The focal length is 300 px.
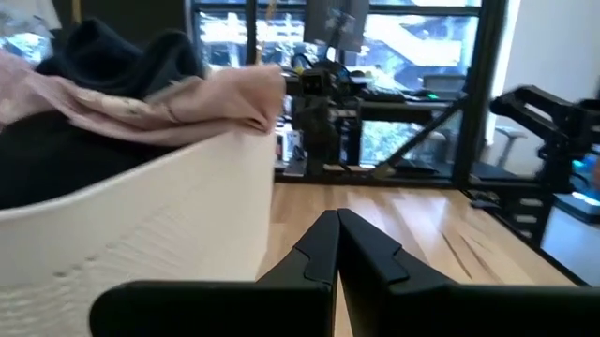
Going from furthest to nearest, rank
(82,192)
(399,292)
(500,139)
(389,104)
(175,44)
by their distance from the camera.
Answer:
(500,139), (389,104), (175,44), (82,192), (399,292)

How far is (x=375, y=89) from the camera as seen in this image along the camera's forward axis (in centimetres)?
108.6

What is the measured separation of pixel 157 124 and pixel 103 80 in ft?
0.158

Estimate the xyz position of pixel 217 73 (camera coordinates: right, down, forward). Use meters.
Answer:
(-0.054, -0.062, 0.192)

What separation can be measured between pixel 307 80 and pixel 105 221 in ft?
1.701

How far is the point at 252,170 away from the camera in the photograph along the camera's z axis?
0.312 meters

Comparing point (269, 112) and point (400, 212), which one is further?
point (400, 212)

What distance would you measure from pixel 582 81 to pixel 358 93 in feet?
8.238

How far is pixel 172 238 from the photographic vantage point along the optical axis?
0.168m

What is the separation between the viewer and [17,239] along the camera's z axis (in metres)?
0.093

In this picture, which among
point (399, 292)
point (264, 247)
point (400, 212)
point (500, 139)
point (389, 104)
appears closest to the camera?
point (399, 292)

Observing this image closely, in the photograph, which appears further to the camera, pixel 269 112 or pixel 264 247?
pixel 264 247

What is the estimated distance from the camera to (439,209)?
0.654 m

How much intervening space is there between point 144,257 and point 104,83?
126 mm

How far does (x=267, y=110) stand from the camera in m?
0.233

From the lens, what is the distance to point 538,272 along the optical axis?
435mm

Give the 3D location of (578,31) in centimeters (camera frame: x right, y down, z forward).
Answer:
(217.2, -110.7, 236.9)

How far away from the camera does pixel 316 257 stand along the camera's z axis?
2.66 inches

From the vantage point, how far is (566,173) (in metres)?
0.744

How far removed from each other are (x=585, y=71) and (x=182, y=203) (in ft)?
11.016

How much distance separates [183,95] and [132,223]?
0.093 m

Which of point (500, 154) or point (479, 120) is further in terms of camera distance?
point (500, 154)

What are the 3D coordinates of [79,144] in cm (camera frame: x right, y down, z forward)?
(-13.9, -1.7, 18.7)
